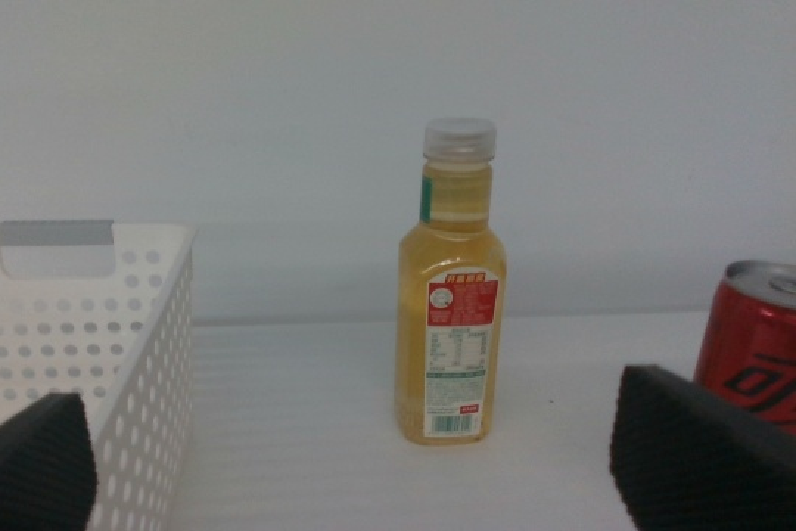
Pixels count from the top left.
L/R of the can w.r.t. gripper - Right
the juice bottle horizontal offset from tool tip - 0.07m right
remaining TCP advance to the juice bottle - 0.25m
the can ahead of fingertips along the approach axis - 0.17m
